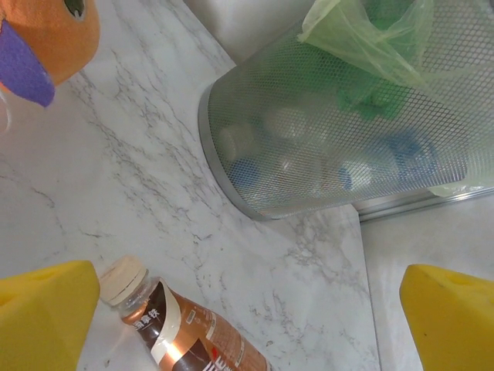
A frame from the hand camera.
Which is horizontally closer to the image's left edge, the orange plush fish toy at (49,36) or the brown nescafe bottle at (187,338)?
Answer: the orange plush fish toy
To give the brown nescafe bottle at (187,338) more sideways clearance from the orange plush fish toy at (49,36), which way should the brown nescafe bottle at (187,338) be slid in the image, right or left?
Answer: right
